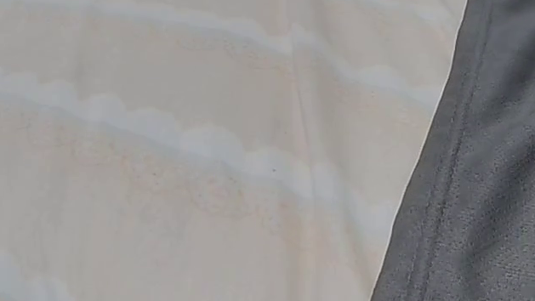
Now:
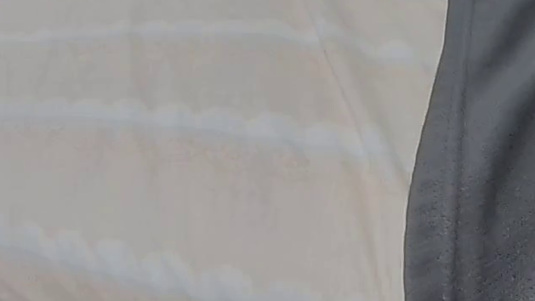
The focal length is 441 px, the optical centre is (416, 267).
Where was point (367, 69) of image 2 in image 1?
[338, 92]
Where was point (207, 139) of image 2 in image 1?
[133, 144]
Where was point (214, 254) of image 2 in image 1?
[107, 291]
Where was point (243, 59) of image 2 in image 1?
[201, 57]
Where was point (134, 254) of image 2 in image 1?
[22, 271]
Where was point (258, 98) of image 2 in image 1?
[204, 105]
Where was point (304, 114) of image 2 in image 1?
[250, 134]
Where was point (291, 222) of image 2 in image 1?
[203, 268]
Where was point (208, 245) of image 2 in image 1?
[103, 278]
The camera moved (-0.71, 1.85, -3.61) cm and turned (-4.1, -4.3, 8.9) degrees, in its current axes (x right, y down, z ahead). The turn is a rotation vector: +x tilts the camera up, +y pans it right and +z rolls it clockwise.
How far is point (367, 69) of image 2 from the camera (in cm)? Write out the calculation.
Same point in image 1: (338, 92)
Lens distortion: too large to triangulate
Depth ~ 21.4 cm
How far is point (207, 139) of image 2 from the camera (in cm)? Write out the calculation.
Same point in image 1: (133, 144)
Lens distortion: too large to triangulate
Depth ~ 18.9 cm
